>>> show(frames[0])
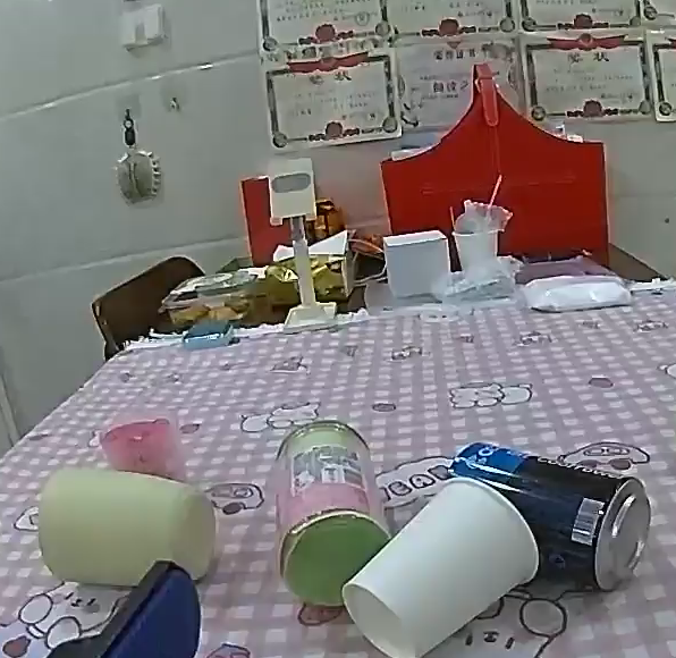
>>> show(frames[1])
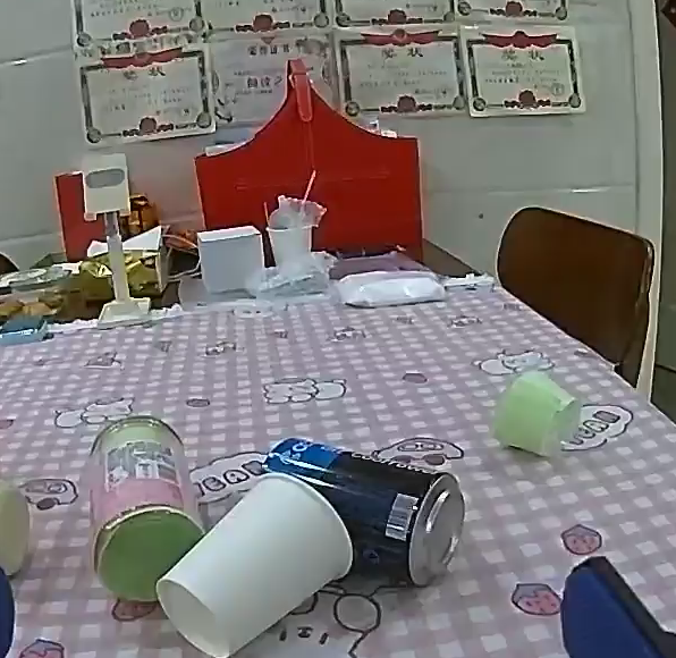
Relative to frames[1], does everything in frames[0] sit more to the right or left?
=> Right
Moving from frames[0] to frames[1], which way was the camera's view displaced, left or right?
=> Right
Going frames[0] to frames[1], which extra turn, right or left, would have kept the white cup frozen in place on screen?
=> Left
